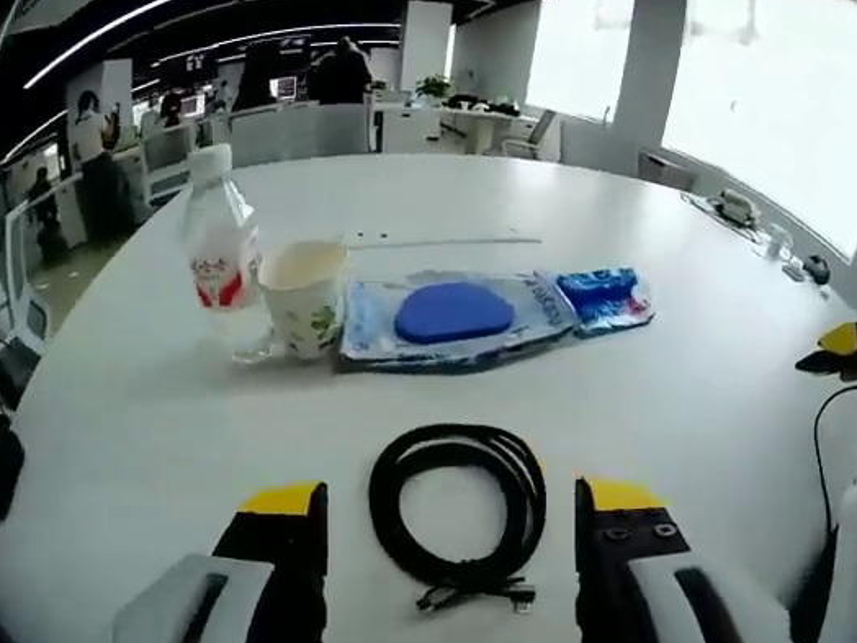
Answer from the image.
The blue disc at (444, 311) — real length? In inches, please.
Approx. 4.2 inches.
Where along the depth axis is the bottle at (218, 228), counting from the camera? In inches, please.
Approx. 7.1 inches.
The blue disc at (444, 311) is how far from the camera? In inches, please.
Approx. 12.3 inches.
